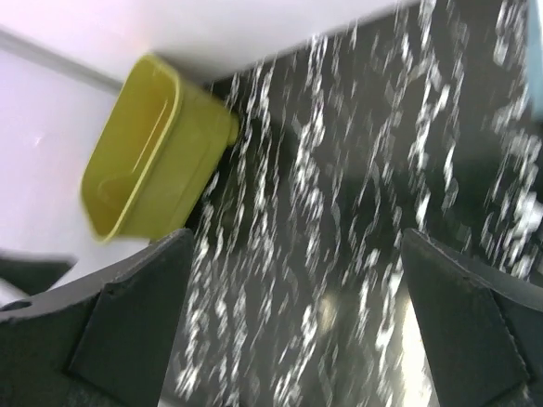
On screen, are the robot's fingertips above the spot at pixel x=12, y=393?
yes
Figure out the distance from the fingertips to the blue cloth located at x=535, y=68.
0.390 meters
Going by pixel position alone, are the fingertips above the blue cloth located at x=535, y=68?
no
